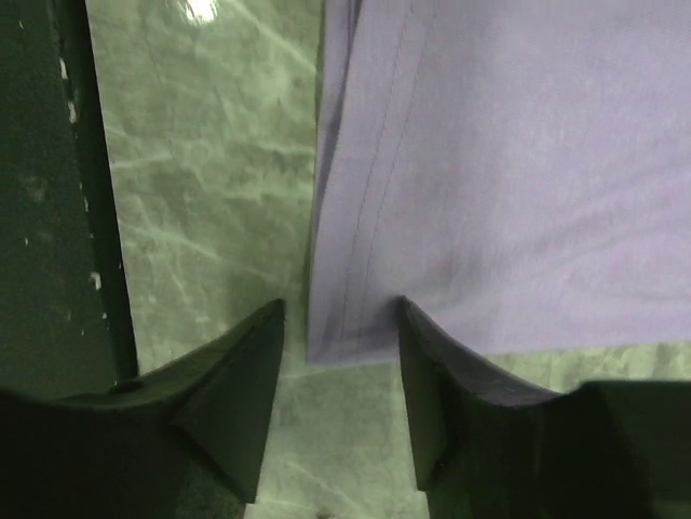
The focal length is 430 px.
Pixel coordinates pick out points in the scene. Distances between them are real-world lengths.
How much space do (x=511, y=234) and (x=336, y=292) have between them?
0.214ft

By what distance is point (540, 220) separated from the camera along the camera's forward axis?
149 mm

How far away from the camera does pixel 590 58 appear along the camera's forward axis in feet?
0.42

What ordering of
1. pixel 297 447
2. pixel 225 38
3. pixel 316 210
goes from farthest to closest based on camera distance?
pixel 297 447 → pixel 316 210 → pixel 225 38

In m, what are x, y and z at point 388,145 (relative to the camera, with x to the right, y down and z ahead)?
(0.011, -0.035, 0.133)

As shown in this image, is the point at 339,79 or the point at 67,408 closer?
the point at 67,408

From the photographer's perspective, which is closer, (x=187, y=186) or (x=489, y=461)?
(x=489, y=461)

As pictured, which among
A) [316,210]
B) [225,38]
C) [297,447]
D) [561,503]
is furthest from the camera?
[297,447]

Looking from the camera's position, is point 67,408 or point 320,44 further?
point 320,44

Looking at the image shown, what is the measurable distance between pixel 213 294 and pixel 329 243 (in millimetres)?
44

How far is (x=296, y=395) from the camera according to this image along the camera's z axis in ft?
0.55

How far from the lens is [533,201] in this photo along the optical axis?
14.6 cm

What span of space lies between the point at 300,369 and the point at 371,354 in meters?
0.03

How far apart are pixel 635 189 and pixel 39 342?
21.3cm

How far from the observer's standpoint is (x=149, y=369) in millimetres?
154

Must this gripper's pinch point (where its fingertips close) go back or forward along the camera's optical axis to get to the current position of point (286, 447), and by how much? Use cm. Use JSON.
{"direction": "forward", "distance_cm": 2.8}

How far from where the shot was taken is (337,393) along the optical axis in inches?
6.66

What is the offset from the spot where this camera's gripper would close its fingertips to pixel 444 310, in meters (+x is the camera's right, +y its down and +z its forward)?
(0.039, 0.002, 0.010)

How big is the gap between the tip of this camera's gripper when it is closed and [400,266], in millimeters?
26

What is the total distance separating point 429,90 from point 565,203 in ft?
0.21

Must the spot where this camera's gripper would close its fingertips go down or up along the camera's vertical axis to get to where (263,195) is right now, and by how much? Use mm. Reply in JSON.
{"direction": "up", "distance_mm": 38}

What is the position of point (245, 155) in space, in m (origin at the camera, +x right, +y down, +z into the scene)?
(-0.033, -0.031, 0.129)

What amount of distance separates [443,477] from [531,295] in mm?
116

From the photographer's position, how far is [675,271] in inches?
6.49

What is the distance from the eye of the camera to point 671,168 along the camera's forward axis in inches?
5.79

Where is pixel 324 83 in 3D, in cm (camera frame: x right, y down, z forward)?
(-0.9, -5.1, 12.3)

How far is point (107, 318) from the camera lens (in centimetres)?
14.4
